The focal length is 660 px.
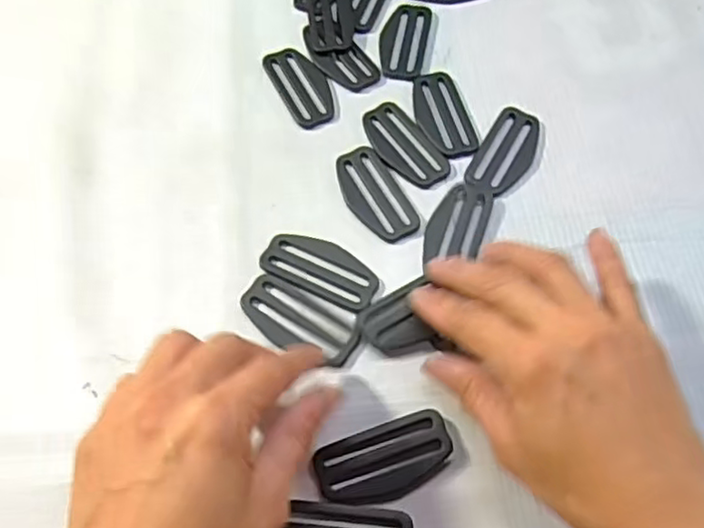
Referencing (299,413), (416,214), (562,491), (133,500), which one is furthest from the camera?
(416,214)

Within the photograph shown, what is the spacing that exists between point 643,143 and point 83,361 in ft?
1.03

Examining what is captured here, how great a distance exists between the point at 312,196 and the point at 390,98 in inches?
3.14

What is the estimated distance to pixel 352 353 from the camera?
0.31 m

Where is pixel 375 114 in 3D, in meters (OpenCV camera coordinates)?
(0.013, -0.085, 0.378)

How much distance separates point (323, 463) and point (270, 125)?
0.629 ft

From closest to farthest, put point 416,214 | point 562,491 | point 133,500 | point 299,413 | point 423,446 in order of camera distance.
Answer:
point 133,500
point 562,491
point 299,413
point 423,446
point 416,214

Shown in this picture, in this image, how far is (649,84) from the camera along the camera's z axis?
391 millimetres

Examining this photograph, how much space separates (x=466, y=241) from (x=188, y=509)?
193 millimetres

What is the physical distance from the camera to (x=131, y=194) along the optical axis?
1.171 feet

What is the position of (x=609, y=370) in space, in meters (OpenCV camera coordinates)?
(0.092, 0.038, 0.237)

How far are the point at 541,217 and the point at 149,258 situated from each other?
20.3 centimetres

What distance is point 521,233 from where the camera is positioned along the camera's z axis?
34.2 centimetres

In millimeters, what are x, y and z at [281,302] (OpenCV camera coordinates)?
(-35, 19, 325)

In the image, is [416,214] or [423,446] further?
[416,214]

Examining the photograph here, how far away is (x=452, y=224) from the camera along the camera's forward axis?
343mm

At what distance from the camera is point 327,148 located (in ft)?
1.21

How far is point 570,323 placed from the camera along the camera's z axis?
0.25 m

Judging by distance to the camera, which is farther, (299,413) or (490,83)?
(490,83)

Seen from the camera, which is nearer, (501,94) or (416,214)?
(416,214)

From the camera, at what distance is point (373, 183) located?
35.7cm

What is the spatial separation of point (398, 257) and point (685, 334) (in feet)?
0.47

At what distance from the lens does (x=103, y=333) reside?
317 mm
